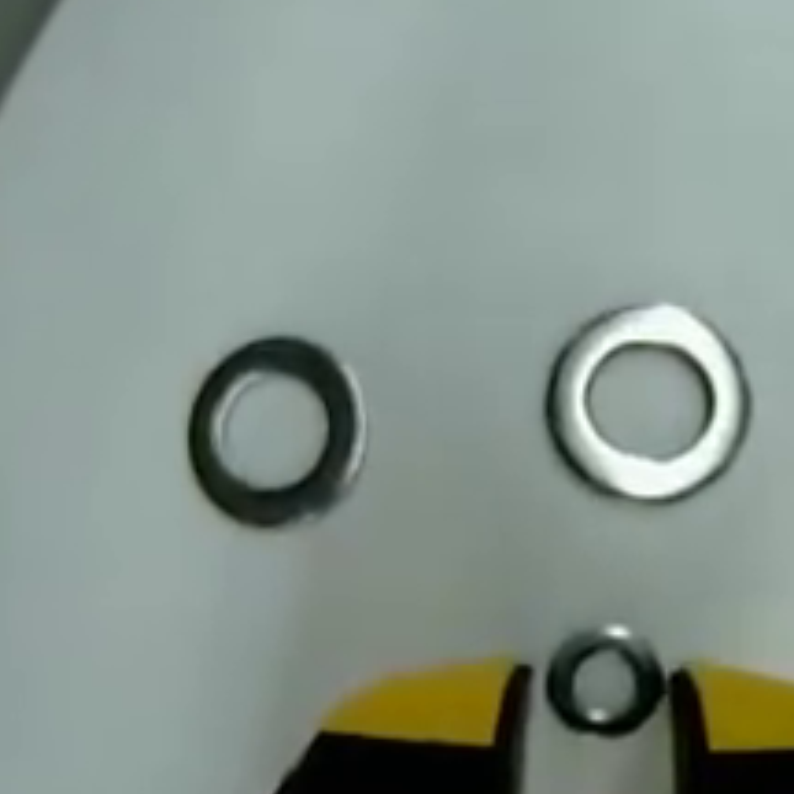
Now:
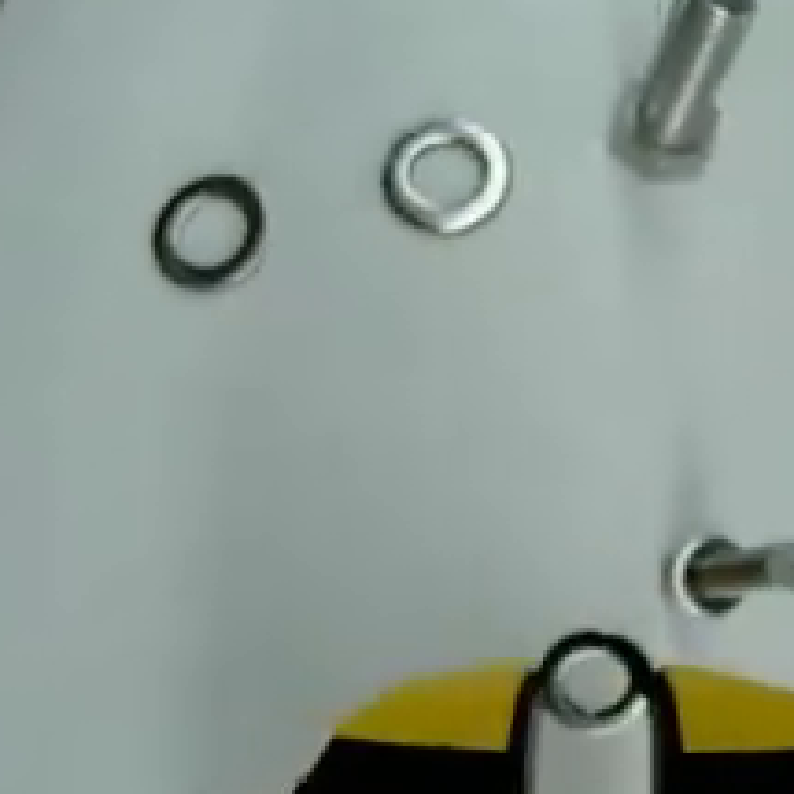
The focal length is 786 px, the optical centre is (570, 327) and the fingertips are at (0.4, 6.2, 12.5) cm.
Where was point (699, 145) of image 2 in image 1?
out of view
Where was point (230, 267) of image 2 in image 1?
[298, 493]
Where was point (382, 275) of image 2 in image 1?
[529, 547]
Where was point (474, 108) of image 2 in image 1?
[699, 296]
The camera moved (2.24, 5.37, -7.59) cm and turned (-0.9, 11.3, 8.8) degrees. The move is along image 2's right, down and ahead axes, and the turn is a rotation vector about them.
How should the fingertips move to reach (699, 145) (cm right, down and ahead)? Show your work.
Same point in image 1: out of view, so can't triangulate
Depth ≈ 21.4 cm
Right of the camera ≈ 3.6 cm
Down from the camera ≈ -5.1 cm
From the fingertips = (right, down, depth) − fingertips = (3.6, -5.1, 21.4) − (0.4, 6.2, 12.5) = (3.2, -11.3, 8.9) cm
Would closing now pinch that exact spot? no
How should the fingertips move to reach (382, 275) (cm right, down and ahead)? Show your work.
Same point in image 1: (529, 547)
Lens distortion: small
With the camera's turn undone = (529, 547) rotated by (0.9, -11.3, -8.8) degrees = (406, 555)
Parallax in y = 555 − 275 = 280 px
Pixels from centre = 555 − 327 = 228 px
Depth = (focal length × move down − pixels from centre × move ahead) ÷ parallax = (786 × 5.37 − 228 × (-7.59)) ÷ 280 = (4220.82 − (-1730.52)) ÷ 280 = 5951.34 ÷ 280 = 21.3 cm
Right of the camera ≈ -5.2 cm
Down from the camera ≈ -1.5 cm
From the fingertips = (right, down, depth) − fingertips = (-5.2, -1.5, 21.3) − (0.4, 6.2, 12.5) = (-5.6, -7.7, 8.8) cm
Would closing now pinch that exact spot? no
